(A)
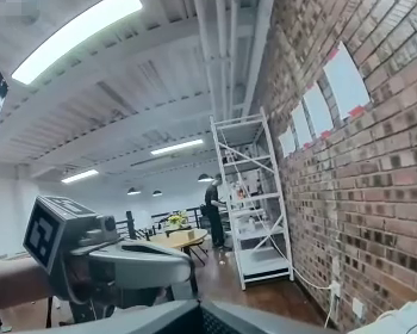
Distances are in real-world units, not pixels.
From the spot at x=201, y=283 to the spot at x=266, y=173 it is 1.7 m.
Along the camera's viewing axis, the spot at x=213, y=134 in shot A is 2.0 m out.
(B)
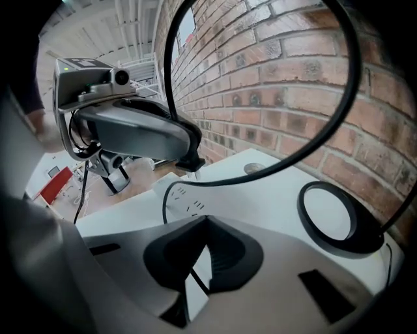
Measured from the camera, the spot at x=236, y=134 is 0.4 m away.
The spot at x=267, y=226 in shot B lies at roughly 0.1 m from the camera.
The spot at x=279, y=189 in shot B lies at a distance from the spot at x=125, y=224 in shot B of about 0.3 m.
